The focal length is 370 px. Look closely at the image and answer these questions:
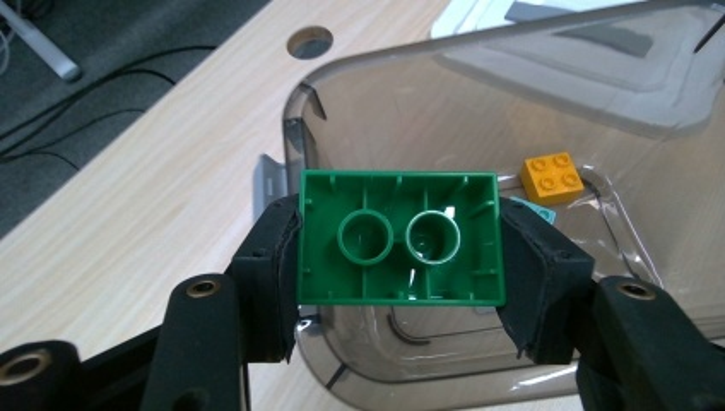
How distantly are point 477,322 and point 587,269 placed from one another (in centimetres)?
19.3

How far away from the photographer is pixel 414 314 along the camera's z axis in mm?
256

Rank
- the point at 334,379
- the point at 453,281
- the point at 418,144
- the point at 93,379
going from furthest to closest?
the point at 418,144
the point at 334,379
the point at 453,281
the point at 93,379

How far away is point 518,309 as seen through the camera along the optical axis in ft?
0.27

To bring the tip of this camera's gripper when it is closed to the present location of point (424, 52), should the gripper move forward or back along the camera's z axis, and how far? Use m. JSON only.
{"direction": "forward", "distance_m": 0.079}

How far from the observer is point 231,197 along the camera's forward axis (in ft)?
1.03

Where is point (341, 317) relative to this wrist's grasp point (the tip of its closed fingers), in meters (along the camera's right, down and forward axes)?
(-0.019, 0.042, 0.050)

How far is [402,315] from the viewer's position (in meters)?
0.26

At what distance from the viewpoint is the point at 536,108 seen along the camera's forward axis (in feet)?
0.78

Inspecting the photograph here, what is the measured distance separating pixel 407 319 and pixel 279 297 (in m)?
0.20

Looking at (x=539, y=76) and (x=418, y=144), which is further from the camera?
(x=418, y=144)

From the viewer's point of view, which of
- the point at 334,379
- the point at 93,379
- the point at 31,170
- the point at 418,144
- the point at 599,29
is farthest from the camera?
the point at 31,170

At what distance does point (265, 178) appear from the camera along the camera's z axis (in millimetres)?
191

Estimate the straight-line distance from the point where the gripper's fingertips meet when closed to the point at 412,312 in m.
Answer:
0.16

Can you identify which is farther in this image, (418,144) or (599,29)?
(418,144)

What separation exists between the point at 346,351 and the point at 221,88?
12.68 inches

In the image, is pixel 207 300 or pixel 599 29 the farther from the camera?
pixel 599 29

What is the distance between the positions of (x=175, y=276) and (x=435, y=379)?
23.7 cm

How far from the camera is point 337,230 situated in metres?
0.09

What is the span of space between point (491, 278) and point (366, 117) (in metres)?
0.15

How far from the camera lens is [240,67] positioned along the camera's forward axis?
382 mm

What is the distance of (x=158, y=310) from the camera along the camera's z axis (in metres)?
0.28

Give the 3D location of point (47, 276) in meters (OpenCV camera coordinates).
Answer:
(-0.260, 0.058, 0.303)

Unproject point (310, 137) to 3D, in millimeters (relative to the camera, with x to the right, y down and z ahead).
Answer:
(-26, -34, 185)

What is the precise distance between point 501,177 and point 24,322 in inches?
15.31

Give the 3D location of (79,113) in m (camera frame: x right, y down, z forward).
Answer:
(-0.960, -0.312, 1.248)

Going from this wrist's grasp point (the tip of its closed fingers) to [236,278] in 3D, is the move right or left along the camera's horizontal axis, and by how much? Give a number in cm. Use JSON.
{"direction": "left", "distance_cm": 3.4}
